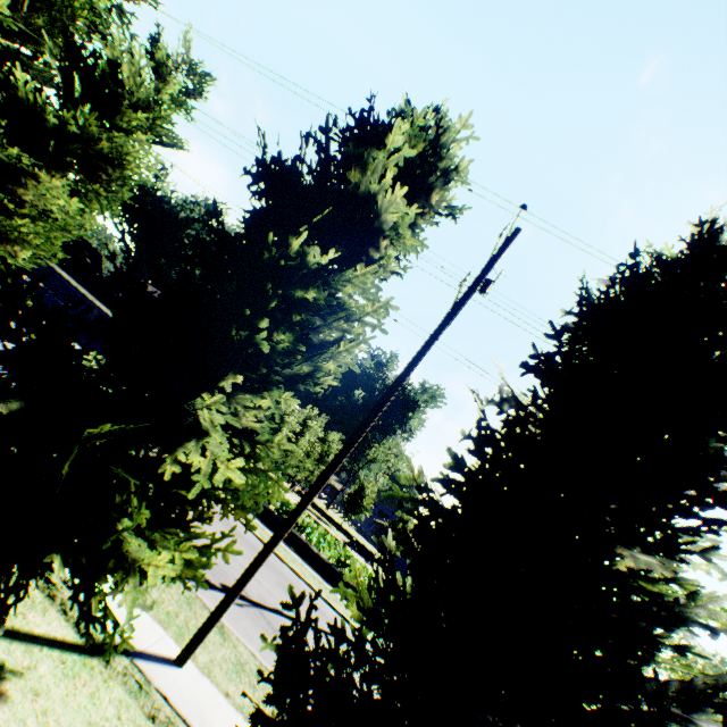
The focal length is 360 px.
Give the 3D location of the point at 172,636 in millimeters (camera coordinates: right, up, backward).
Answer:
(-3519, -5023, -6684)

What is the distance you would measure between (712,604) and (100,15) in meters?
16.4

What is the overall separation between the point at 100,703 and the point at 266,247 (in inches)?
248

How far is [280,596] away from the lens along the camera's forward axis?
41.4 feet

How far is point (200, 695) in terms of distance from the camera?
5.96m

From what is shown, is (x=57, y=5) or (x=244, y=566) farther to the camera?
(x=244, y=566)

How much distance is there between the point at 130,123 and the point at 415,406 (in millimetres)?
75441

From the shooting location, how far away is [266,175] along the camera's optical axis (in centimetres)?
568

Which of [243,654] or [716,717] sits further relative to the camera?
[243,654]

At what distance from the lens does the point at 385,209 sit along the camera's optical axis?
5.40m

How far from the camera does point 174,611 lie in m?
7.38

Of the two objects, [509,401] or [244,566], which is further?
[244,566]

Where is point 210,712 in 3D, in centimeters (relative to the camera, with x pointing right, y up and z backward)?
(-244, -558, -580)

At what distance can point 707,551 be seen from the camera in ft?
12.0

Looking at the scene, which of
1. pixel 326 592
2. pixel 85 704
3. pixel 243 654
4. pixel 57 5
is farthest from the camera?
pixel 326 592

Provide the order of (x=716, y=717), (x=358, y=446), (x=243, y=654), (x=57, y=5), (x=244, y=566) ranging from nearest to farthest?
1. (x=716, y=717)
2. (x=243, y=654)
3. (x=57, y=5)
4. (x=244, y=566)
5. (x=358, y=446)

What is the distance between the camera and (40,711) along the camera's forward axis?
4.13m

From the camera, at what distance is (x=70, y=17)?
9.32m

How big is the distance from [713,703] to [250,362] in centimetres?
569

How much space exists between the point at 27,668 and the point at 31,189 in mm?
7792

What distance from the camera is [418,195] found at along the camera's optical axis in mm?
6750

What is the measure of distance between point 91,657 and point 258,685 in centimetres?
353

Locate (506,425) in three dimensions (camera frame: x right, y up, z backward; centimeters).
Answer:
(204, -89, -521)
